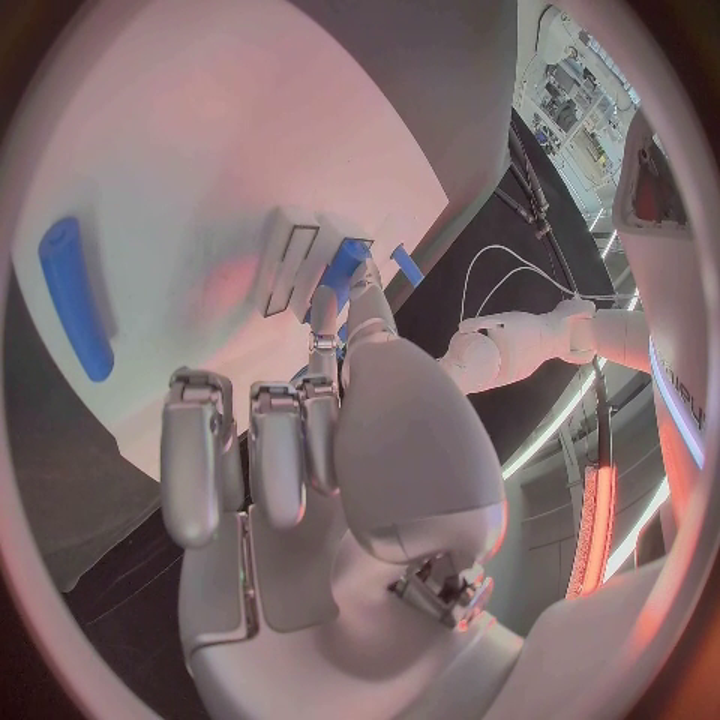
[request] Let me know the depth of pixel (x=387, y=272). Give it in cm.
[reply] approximately 27.2 cm
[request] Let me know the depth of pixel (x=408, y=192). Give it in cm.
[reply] approximately 15.3 cm
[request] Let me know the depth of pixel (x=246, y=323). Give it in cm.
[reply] approximately 12.8 cm
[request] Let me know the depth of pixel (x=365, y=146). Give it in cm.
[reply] approximately 8.7 cm
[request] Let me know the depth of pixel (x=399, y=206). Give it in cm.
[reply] approximately 16.0 cm
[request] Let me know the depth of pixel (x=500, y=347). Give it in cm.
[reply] approximately 30.0 cm
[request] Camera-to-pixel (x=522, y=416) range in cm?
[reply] approximately 85.5 cm
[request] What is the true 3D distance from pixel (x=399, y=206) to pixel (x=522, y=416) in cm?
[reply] approximately 117.3 cm
